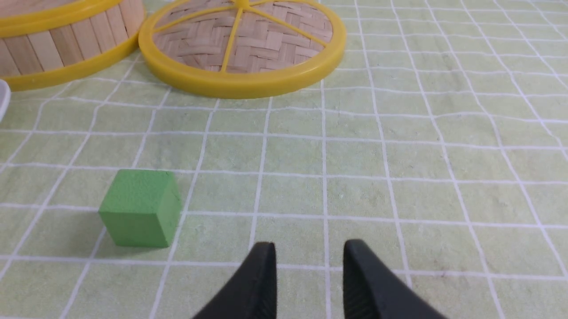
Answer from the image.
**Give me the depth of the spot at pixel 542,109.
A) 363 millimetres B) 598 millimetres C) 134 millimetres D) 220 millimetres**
A

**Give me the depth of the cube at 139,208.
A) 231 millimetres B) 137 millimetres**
A

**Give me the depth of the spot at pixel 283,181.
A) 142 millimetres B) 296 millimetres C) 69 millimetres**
B

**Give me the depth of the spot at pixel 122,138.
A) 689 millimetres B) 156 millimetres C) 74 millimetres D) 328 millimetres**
D

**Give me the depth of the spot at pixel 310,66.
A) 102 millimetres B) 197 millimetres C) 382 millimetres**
C

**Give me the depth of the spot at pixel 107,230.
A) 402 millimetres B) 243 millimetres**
B

